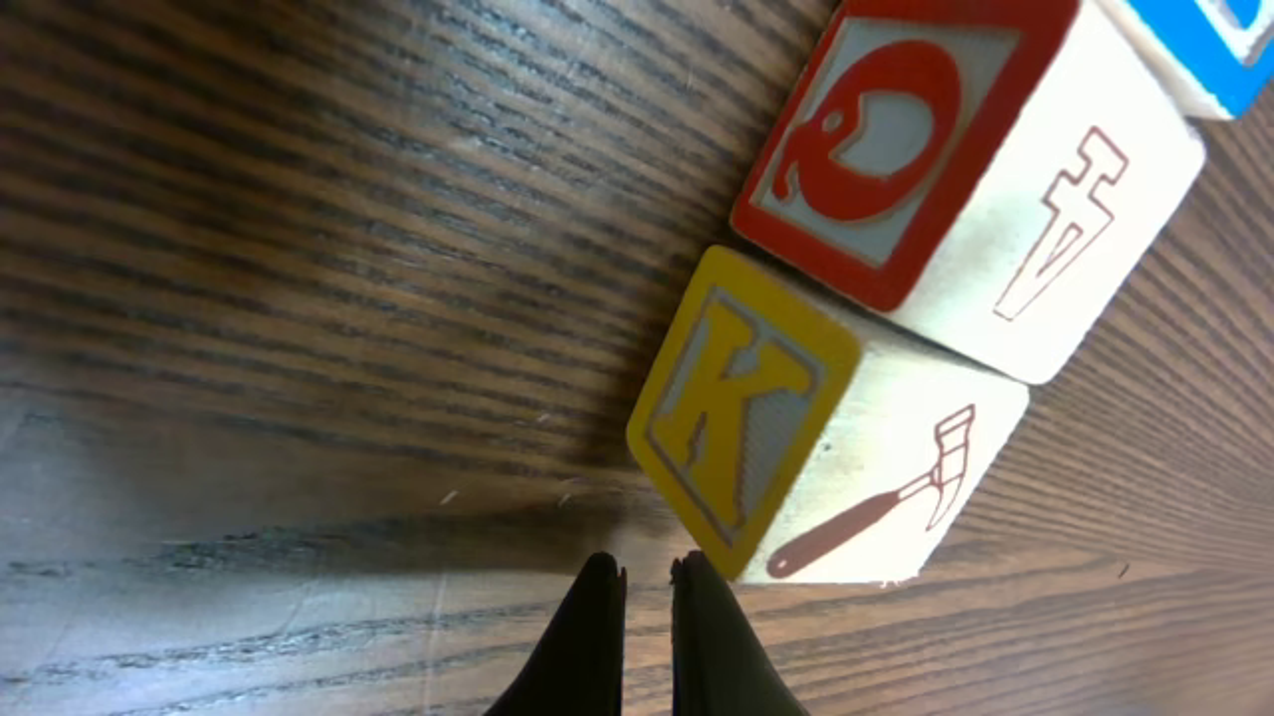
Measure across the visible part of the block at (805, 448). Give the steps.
Real size: about 4.1 cm
Edges: (651, 373), (952, 519)
Size in the image = sqrt((952 - 651)^2 + (519 - 373)^2) = 335 px
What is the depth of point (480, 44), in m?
0.061
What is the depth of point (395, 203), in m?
0.064
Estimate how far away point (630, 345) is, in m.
0.084
